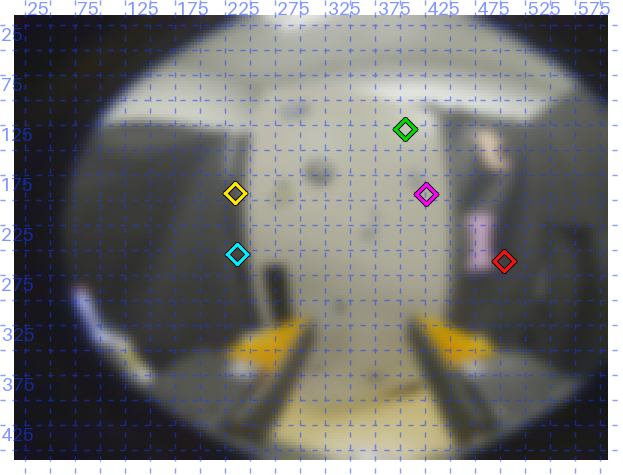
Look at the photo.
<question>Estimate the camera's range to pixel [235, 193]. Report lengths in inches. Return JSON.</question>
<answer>{"estimate_in": 54.9}</answer>
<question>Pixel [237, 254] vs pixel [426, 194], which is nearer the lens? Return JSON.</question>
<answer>{"estimate": "pixel [426, 194]"}</answer>
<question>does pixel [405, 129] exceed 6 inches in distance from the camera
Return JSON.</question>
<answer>{"estimate": true}</answer>
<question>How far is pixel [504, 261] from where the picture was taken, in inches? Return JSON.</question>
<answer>{"estimate_in": 27.4}</answer>
